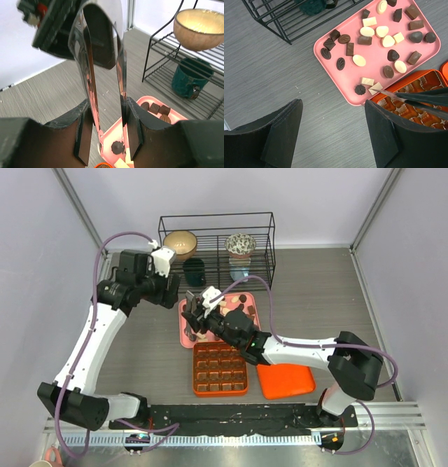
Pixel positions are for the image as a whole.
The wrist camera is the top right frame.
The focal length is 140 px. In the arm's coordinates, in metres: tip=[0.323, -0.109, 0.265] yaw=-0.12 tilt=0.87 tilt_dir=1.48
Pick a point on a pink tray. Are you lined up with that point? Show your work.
Pink tray: pixel (374, 66)
Spot straight below the gripper: (336, 90)
Offset right in the picture: about 0.106 m
Offset up in the picture: about 0.068 m
Picture right, in the arm's axes = (cos(yaw), sin(yaw)) = (cos(-0.12), sin(-0.12)) = (0.993, -0.120)
Picture up, in the arm's axes = (-sin(yaw), cos(yaw)) = (0.120, 0.993)
Move = offset right * picture right + offset up * picture up = 0.106 * (0.993, -0.120) + 0.068 * (0.120, 0.993) = (0.113, 0.055) m
New position = tip + move = (0.323, -0.109) + (0.113, 0.055) = (0.436, -0.054) m
Length of the move = sqrt(0.113^2 + 0.055^2) = 0.126 m
Lined up (within 0.02 m)? 0.126 >= 0.02, so no
